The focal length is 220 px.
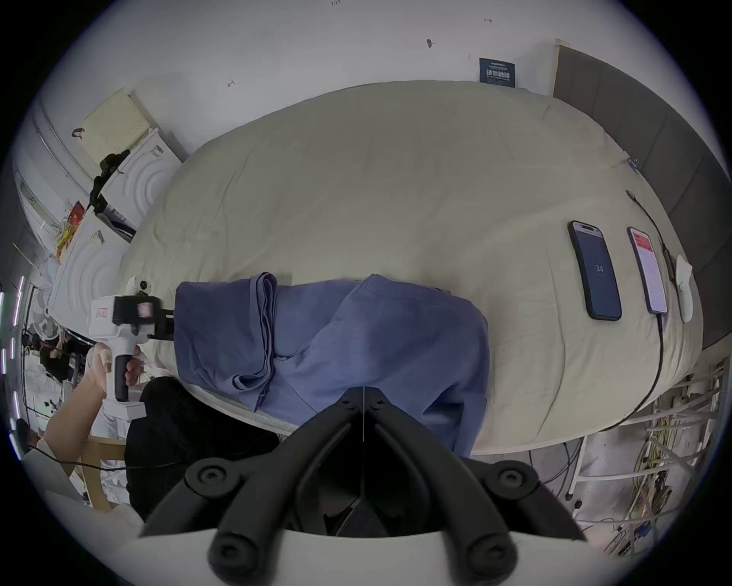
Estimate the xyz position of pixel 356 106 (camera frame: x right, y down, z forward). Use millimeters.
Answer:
(-30, -575, 503)

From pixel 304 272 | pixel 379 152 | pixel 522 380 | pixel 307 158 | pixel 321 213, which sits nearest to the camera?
pixel 522 380

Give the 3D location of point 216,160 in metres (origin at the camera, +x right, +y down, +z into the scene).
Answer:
(-0.578, -0.516, 0.602)

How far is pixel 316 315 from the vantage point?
0.778ft

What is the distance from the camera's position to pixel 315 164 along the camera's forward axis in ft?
1.24

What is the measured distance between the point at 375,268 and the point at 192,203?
2.059 feet

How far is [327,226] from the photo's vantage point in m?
0.30

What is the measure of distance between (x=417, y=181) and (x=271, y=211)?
0.829ft

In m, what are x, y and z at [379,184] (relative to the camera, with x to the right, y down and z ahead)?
(0.022, -0.172, 0.312)

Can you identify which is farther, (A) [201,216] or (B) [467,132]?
(A) [201,216]

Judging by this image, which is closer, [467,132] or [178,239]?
[467,132]

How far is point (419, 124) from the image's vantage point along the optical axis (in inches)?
14.72

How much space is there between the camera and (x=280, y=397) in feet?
0.71

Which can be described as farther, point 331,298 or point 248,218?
point 248,218

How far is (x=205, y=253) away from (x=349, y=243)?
30.4 cm

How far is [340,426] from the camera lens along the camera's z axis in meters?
0.07

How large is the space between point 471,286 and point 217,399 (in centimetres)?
39.2

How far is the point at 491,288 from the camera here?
21.6cm

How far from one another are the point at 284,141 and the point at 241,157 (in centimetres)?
16.7

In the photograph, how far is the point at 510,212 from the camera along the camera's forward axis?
24.5 centimetres

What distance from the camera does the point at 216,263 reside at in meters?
0.33

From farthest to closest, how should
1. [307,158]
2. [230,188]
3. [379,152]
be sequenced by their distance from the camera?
[230,188] > [307,158] > [379,152]

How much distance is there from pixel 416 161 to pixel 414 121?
183 millimetres
